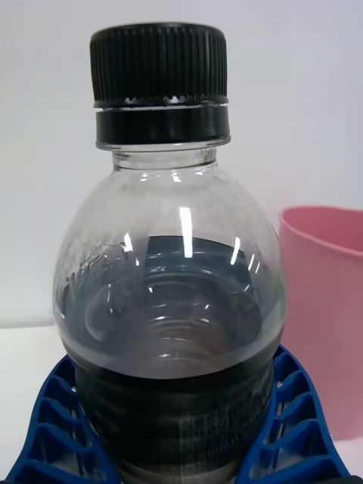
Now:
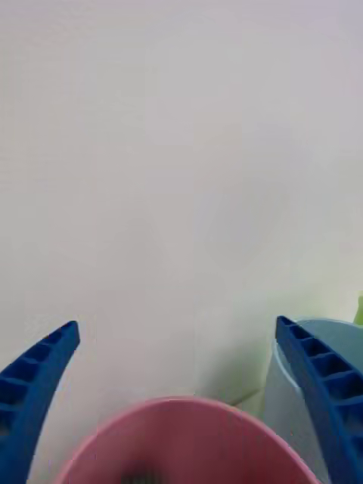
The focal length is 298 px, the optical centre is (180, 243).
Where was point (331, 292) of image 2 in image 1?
out of view
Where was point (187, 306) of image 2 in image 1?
[346, 185]
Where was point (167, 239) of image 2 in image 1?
[341, 128]
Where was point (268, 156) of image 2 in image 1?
out of view
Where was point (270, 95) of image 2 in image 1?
out of view
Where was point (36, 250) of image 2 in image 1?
[267, 121]
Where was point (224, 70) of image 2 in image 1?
out of view
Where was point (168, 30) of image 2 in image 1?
out of view
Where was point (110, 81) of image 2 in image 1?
[324, 19]
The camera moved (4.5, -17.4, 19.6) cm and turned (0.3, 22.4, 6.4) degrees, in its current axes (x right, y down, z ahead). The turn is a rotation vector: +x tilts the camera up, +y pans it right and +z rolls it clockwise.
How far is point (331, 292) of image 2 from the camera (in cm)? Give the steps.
In image 1: out of view, so can't triangulate
Estimated depth ≈ 48.1 cm
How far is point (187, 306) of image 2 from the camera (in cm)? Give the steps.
In image 1: (346, 185)
Lens distortion: small
Without the rotation = (346, 185) rotated by (-0.3, -22.4, -6.4) degrees = (209, 183)
Shift in y = 183 − 306 = -123 px
Pixels from centre = 183 − 243 = -60 px
Depth = (focal length × move down − pixels from centre × move ahead) / shift = (298 × (-17.4) − (-60) × 19.6) / (-123) = (-5185.2 − (-1176)) / (-123) = -4009.2 / (-123) = 32.6 cm
